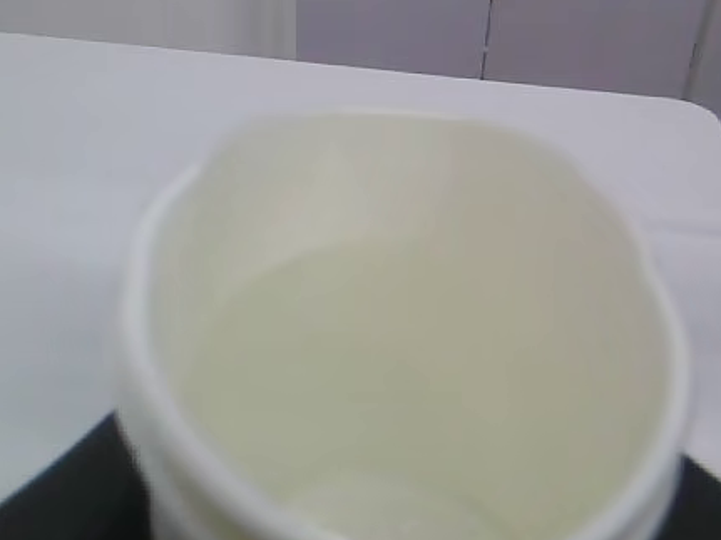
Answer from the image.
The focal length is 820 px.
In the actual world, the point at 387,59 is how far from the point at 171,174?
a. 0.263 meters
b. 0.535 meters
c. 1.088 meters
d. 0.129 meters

c

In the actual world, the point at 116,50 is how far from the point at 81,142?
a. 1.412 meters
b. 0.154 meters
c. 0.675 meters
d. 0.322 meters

b

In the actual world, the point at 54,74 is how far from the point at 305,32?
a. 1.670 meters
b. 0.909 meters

b

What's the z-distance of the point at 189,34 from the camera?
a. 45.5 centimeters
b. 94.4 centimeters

b

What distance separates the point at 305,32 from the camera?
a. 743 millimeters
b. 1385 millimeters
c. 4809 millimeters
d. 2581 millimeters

b

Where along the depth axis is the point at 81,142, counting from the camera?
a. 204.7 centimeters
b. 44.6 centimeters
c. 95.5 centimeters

b

